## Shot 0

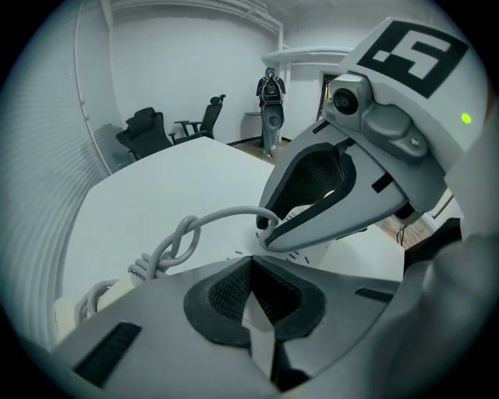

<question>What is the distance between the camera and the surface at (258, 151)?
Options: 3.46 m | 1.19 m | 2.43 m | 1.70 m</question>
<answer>2.43 m</answer>
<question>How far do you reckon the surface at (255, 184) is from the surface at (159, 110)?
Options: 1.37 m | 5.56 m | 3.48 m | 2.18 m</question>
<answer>2.18 m</answer>
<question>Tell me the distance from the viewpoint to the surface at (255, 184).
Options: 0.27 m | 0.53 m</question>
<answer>0.27 m</answer>
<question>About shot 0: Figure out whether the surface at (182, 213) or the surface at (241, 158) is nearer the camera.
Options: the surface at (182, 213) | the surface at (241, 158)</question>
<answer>the surface at (182, 213)</answer>
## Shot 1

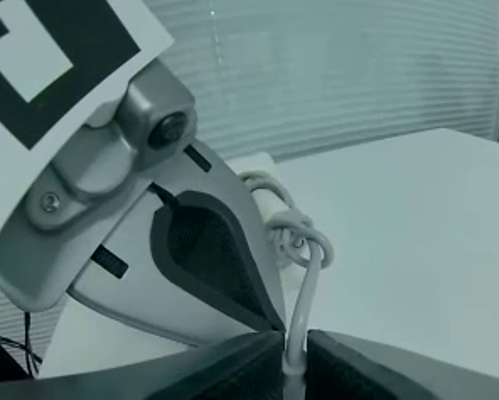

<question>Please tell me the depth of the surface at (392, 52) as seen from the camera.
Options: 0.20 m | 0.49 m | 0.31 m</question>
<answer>0.49 m</answer>
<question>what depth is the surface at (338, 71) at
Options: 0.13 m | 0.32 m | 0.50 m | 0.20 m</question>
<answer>0.50 m</answer>
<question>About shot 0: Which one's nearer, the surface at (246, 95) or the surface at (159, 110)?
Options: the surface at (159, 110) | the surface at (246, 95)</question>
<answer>the surface at (159, 110)</answer>
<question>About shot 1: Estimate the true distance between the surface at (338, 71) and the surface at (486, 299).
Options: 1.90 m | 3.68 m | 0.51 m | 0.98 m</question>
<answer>0.51 m</answer>
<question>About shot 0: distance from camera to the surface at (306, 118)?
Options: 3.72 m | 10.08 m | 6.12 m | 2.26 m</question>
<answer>2.26 m</answer>
